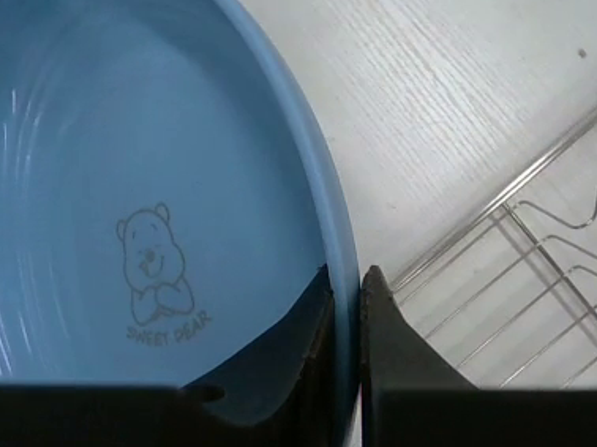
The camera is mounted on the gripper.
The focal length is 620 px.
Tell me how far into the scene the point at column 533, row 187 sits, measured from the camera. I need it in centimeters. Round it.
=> It's about 43 cm away.
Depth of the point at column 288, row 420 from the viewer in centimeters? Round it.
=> I'd say 6 cm.
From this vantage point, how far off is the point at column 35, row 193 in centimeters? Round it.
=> Roughly 23 cm from the viewpoint.
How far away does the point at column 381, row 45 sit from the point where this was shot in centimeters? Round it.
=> 44 cm, roughly.
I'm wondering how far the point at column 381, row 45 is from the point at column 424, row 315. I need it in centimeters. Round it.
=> Roughly 20 cm.
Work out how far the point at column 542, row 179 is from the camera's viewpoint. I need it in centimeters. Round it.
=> The camera is 43 cm from the point at column 542, row 179.
